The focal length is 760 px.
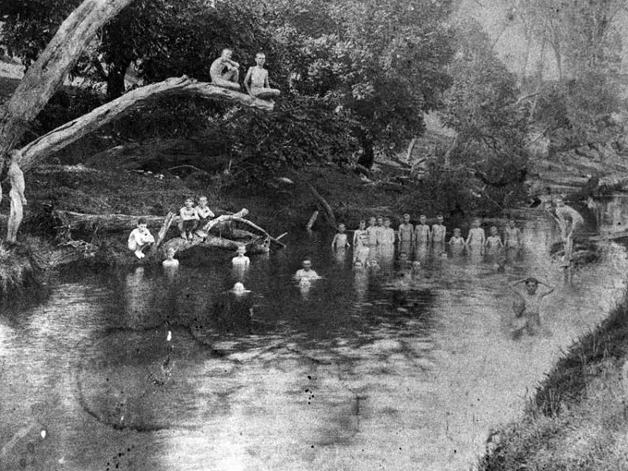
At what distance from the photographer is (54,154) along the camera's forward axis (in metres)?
23.9

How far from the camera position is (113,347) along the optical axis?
11852mm

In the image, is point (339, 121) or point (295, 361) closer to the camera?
point (295, 361)

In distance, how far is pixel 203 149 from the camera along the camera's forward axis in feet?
85.7

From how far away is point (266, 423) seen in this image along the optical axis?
881 cm

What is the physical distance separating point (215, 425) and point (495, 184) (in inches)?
786

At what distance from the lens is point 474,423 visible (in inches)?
349

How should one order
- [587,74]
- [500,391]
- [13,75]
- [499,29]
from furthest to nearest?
[13,75] → [499,29] → [587,74] → [500,391]

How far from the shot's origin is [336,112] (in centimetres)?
2519

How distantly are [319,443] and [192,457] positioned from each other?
1373mm

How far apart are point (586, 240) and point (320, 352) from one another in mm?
10840

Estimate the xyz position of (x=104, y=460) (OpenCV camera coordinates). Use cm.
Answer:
(-216, 233, 780)

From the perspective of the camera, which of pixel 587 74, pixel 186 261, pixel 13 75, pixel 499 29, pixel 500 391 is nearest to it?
pixel 500 391

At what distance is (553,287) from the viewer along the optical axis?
49.7ft

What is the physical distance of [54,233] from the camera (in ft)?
61.2

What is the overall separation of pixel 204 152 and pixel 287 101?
3.76 meters

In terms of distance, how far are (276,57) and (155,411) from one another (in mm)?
17052

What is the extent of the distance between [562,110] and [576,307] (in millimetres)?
11600

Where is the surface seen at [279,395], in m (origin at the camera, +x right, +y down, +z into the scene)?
(-0.45, 2.07, 9.77)

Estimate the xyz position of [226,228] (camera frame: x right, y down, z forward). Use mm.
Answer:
(-2450, -194, 21189)

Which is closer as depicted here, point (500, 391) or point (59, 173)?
point (500, 391)

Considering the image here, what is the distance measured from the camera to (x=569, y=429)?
7941mm

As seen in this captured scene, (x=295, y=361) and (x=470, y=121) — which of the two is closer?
(x=295, y=361)
